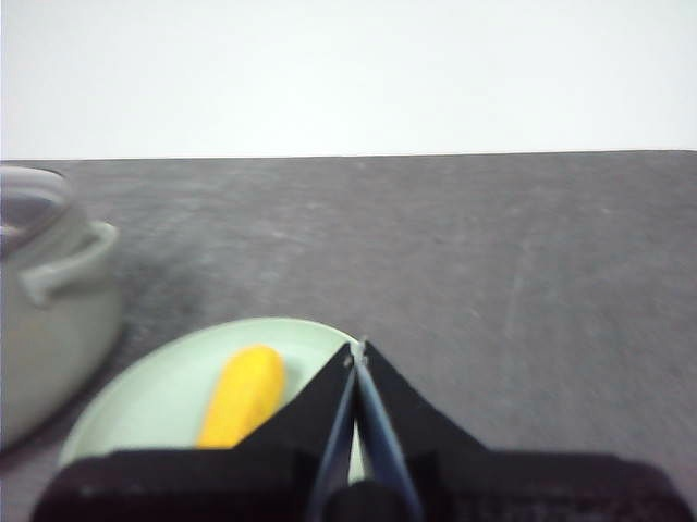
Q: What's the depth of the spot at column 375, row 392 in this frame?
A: About 100 mm
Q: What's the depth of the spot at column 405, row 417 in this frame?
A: About 89 mm
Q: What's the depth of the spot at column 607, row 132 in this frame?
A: About 719 mm
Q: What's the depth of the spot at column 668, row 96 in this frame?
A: About 678 mm
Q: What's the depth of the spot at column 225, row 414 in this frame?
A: About 295 mm
